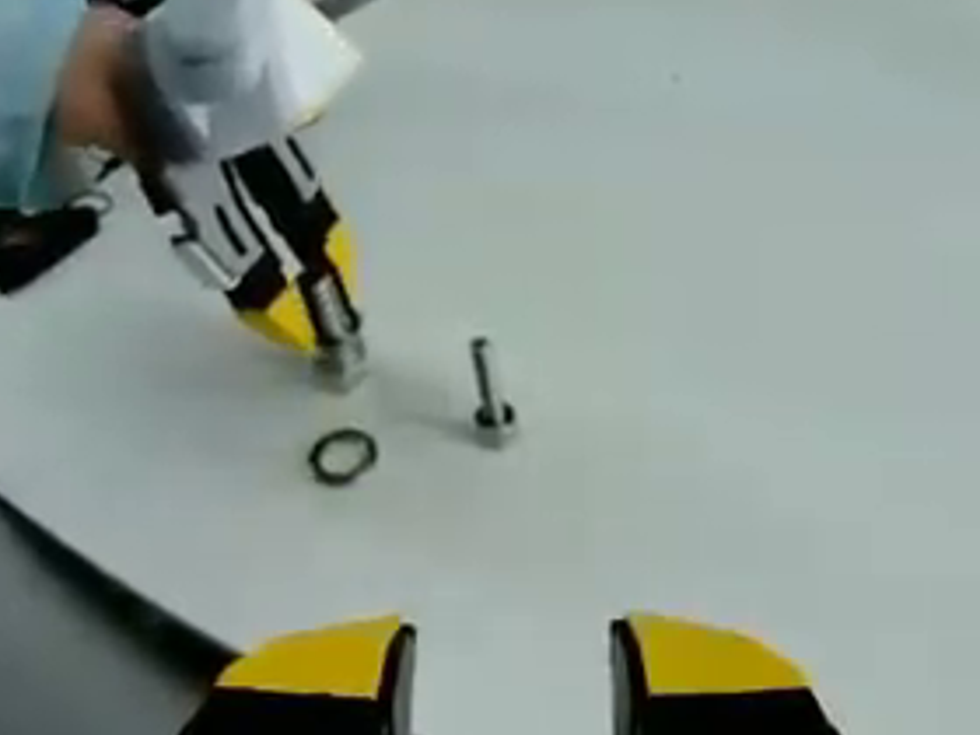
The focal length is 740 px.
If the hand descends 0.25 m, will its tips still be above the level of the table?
No.
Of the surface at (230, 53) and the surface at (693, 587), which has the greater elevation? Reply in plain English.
It's the surface at (230, 53).
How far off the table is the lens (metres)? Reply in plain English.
The camera is at 0.274 m.
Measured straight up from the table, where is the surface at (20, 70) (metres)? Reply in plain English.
Its height is 0.216 m.
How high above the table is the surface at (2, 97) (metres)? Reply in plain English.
Its height is 0.210 m.
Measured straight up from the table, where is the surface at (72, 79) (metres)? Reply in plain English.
It's 0.204 m up.
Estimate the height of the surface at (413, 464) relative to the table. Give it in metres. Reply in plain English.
It's 0.000 m up.
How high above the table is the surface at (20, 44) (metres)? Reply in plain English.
Its height is 0.226 m.
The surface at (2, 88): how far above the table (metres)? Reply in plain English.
Its height is 0.213 m.
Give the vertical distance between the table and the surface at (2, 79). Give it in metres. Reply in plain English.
Its height is 0.216 m.
